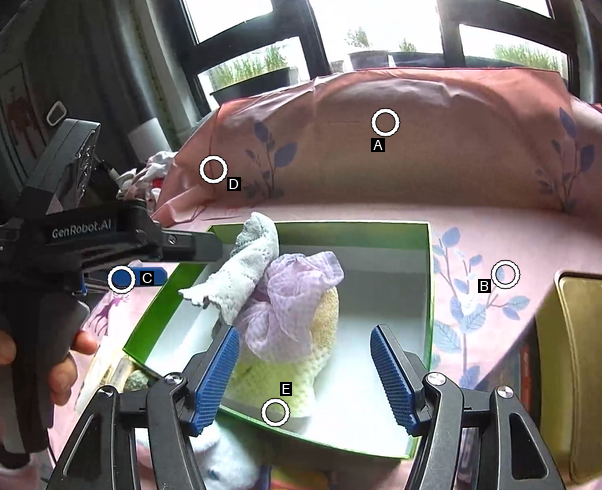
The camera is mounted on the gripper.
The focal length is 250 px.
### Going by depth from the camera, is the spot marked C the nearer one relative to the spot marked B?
Yes

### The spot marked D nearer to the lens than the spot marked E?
No

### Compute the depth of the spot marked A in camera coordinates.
Around 38.2 centimetres

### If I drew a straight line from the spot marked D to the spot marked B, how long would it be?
Around 60.4 centimetres

